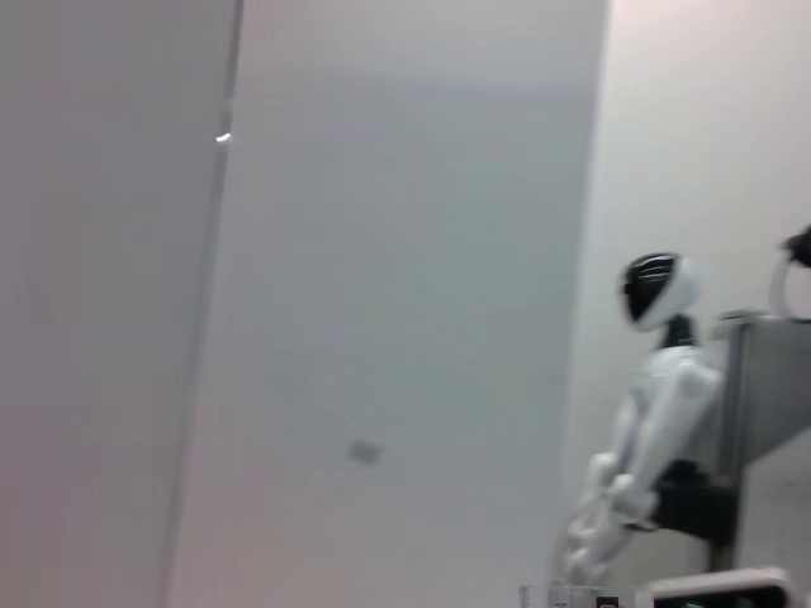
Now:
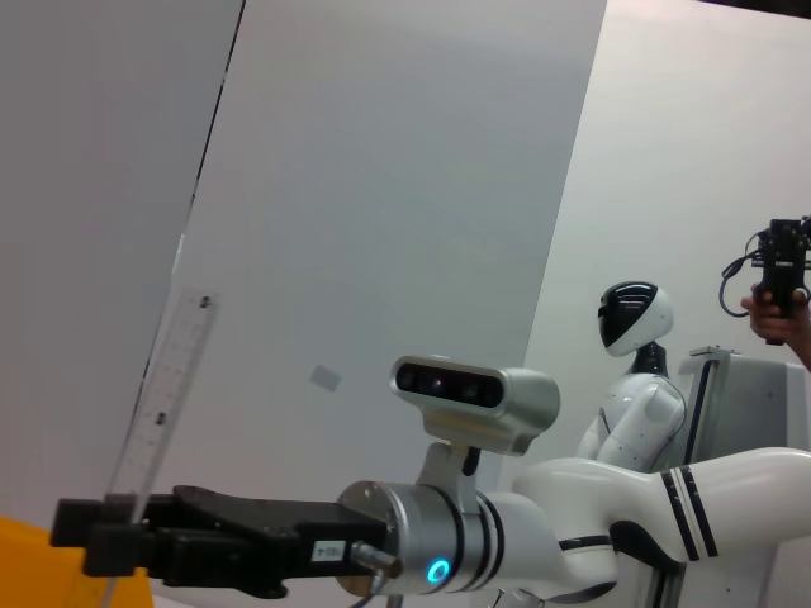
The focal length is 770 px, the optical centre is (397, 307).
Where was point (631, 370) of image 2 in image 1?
[662, 345]
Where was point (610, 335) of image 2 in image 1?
[636, 311]
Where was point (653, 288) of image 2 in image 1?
[676, 257]
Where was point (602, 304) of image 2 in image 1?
[625, 282]
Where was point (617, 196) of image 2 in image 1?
[624, 162]
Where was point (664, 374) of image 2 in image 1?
[697, 346]
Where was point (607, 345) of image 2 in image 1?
[634, 321]
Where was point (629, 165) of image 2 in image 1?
[632, 128]
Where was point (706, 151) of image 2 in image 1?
[710, 103]
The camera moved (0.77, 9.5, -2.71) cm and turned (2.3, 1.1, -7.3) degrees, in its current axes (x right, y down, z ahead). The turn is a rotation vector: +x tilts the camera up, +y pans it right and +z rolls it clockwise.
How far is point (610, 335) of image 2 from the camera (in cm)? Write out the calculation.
In image 1: (636, 311)
Lens distortion: small
Corrected for the turn = (636, 311) rotated by (-2.3, -1.1, 7.3) degrees = (616, 371)
Parallax in y = 371 - 335 = 36 px
Pixels from centre = 371 - 307 = 64 px
Depth = (focal length * move down - pixels from centre * move ahead) / parallax = (770 * 9.5 - 64 * (-2.71)) / 36 = (7315 - (-173.44)) / 36 = 7488.44 / 36 = 208.0 cm
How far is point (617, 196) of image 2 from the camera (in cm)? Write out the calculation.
In image 1: (624, 162)
Lens distortion: small
Corrected for the turn = (624, 162) rotated by (-2.3, -1.1, 7.3) degrees = (621, 223)
Parallax in y = 223 - 196 = 27 px
Pixels from centre = 223 - 307 = -84 px
Depth = (focal length * move down - pixels from centre * move ahead) / parallax = (770 * 9.5 - (-84) * (-2.71)) / 27 = (7315 - 227.64) / 27 = 7087.36 / 27 = 262.5 cm
